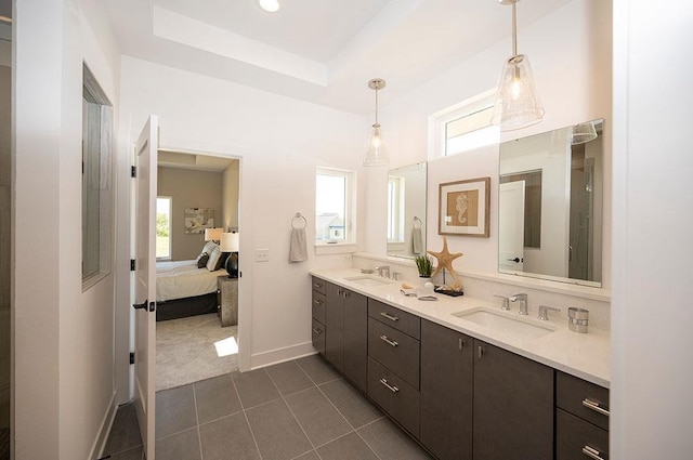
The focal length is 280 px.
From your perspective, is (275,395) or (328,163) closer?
(275,395)

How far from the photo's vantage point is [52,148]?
43.7 inches

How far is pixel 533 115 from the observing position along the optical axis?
1.31 meters

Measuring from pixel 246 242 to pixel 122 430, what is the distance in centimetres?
158

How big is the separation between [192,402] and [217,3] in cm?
296

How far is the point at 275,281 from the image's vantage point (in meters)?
2.86

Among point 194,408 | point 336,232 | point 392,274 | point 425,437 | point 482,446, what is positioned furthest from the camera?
point 336,232

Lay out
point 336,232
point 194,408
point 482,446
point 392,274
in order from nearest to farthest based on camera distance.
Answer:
point 482,446 < point 194,408 < point 392,274 < point 336,232

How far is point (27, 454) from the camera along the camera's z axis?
107 cm

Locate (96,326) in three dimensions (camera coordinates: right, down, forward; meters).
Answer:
(-1.50, 0.58, 1.67)

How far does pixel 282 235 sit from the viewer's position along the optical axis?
9.48ft

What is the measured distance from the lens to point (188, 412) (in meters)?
2.08

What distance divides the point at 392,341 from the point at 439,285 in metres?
0.67

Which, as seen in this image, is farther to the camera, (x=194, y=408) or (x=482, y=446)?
(x=194, y=408)

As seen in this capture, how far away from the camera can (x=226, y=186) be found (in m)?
6.87

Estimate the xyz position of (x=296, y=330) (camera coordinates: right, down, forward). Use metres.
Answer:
(-0.54, 1.08, 2.97)

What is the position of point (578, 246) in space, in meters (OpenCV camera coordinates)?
(1.34, 0.09, 1.60)

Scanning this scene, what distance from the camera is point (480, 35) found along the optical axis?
191cm

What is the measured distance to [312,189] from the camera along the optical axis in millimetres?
3043

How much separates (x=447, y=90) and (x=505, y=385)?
221 centimetres

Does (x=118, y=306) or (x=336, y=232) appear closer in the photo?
(x=118, y=306)

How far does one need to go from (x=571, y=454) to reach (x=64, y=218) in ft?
7.27

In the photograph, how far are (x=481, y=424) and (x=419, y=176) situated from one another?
195cm
